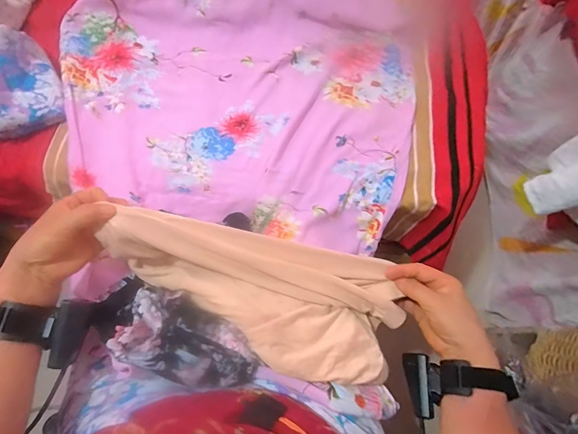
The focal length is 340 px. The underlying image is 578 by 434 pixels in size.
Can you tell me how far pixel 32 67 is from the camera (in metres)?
0.492

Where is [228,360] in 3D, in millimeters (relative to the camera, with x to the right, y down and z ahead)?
(-68, 158, 371)

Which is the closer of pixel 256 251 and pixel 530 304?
pixel 256 251

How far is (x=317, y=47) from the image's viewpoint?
58.8cm

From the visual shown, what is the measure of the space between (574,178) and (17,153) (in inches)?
33.44

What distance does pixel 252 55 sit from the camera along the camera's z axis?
22.69 inches

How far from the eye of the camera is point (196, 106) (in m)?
0.535

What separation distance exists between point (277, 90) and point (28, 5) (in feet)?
1.522

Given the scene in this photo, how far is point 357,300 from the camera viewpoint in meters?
0.449

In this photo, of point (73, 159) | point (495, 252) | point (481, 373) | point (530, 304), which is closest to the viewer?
point (481, 373)

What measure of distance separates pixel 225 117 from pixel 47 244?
31.2 cm

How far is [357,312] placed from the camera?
444 millimetres

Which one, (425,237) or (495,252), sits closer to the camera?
(425,237)

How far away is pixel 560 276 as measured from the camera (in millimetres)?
758

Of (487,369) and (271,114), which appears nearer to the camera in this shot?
(487,369)

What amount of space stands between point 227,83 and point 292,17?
0.529 ft

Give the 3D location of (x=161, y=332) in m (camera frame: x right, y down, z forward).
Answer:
(-0.147, 0.132, 0.378)

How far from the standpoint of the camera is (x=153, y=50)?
1.870 feet

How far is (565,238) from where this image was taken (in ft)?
2.464

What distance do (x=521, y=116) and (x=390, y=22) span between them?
517 mm

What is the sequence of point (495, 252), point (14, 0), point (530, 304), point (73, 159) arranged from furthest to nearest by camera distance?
point (495, 252)
point (530, 304)
point (14, 0)
point (73, 159)

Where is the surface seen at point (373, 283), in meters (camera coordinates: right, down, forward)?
(0.106, 0.085, 0.452)

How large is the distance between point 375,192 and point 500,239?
600 mm
